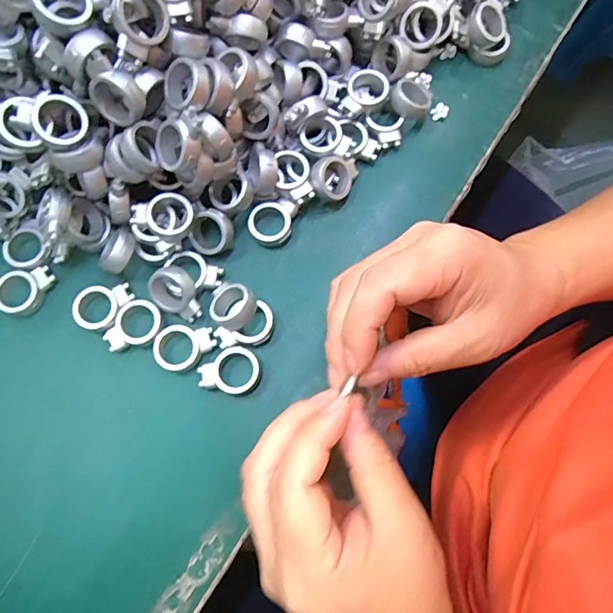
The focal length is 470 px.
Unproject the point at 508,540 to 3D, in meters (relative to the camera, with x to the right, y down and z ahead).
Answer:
(0.106, 0.123, 0.244)

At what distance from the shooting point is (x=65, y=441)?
10.28 inches

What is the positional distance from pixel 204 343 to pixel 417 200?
0.16 metres

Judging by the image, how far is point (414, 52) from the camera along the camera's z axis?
29.8 cm

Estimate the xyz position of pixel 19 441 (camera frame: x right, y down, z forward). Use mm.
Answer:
(-160, 75, 260)

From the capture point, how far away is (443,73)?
316mm

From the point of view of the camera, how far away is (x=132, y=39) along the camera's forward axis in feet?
0.74

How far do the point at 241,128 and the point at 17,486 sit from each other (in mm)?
237

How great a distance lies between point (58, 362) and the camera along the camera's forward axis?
26.8 cm

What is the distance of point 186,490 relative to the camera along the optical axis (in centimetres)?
25.4

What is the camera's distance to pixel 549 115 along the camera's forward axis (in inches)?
43.52

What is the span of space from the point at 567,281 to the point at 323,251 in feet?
0.44

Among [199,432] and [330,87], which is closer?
[199,432]

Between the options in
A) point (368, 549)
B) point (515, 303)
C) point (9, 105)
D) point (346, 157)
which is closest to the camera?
point (368, 549)

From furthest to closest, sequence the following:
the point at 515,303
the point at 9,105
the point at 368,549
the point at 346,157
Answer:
the point at 346,157
the point at 9,105
the point at 515,303
the point at 368,549

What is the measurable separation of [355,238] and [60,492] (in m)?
0.22

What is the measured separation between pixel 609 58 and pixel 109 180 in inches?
44.44

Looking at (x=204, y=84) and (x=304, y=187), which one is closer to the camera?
(x=204, y=84)

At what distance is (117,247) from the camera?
0.27m

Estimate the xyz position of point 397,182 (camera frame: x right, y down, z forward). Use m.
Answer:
(0.058, -0.079, 0.296)

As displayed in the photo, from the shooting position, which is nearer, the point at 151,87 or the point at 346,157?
the point at 151,87

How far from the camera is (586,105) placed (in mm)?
1064

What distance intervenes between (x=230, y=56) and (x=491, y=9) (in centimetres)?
18.0
